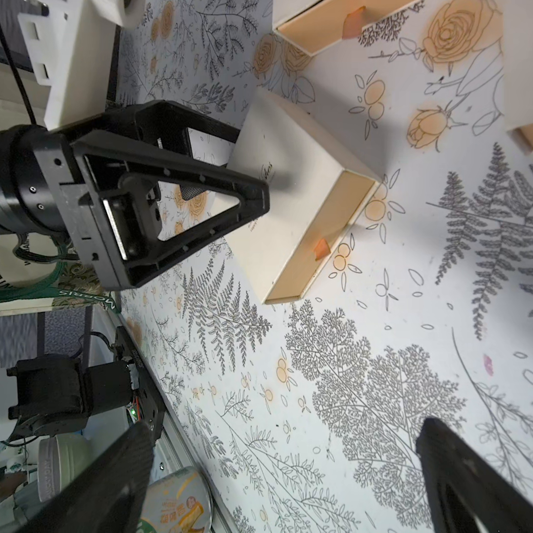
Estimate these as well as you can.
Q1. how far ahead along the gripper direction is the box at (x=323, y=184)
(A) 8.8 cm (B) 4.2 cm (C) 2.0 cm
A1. A

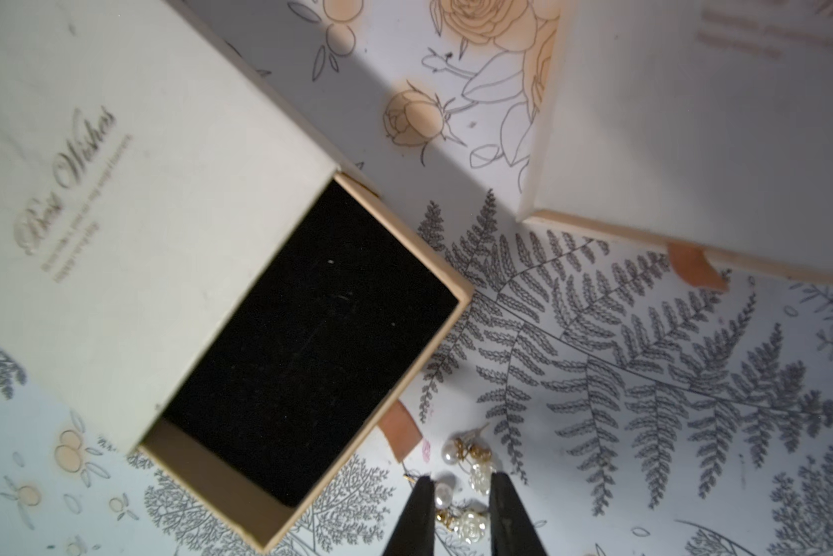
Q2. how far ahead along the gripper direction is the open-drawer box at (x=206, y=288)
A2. 1.1 cm

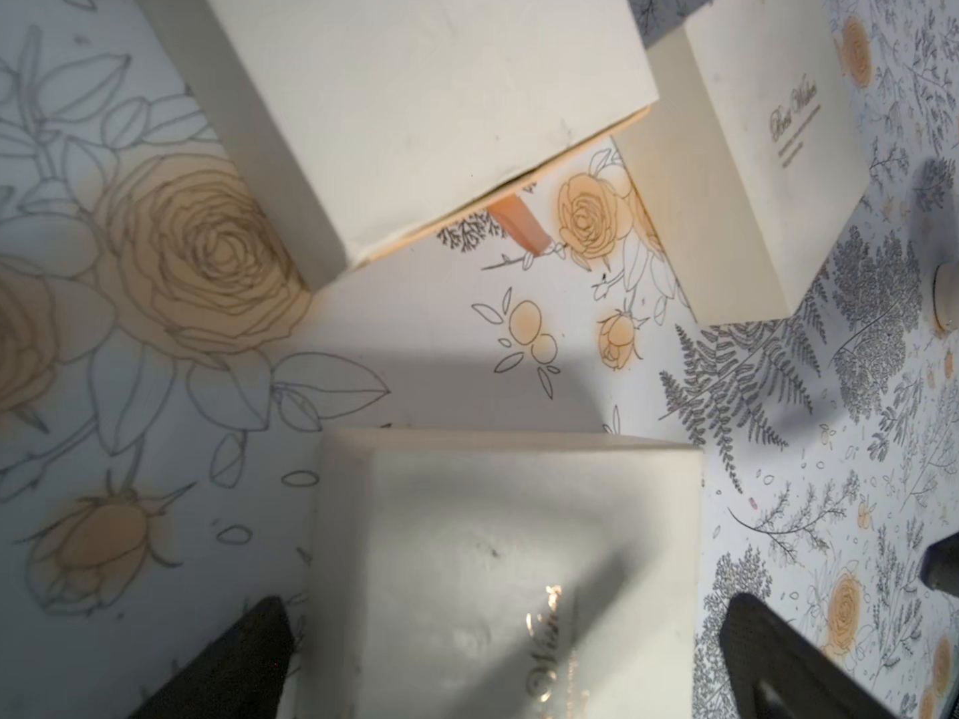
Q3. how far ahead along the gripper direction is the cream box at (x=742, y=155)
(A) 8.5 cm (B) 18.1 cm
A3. A

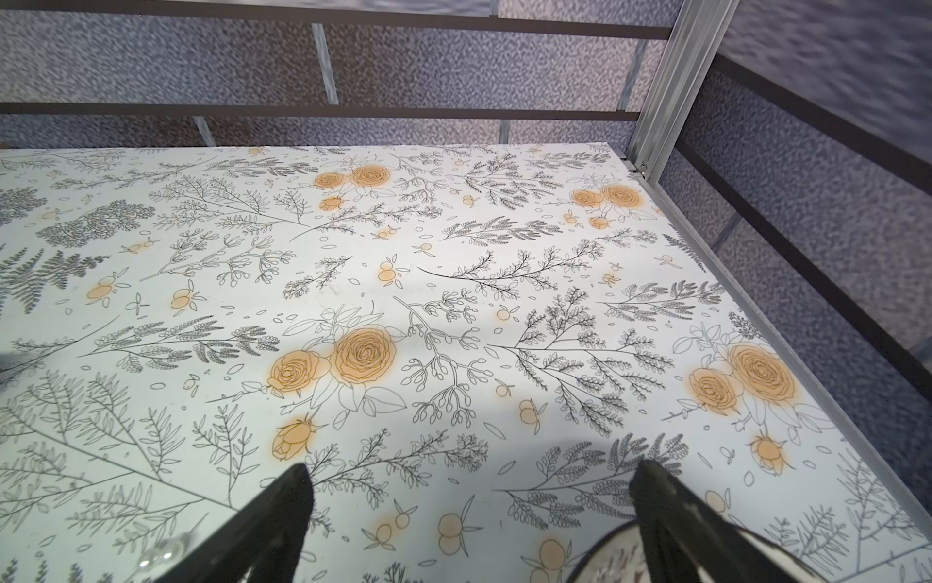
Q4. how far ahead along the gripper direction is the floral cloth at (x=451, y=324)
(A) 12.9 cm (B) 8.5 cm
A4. A

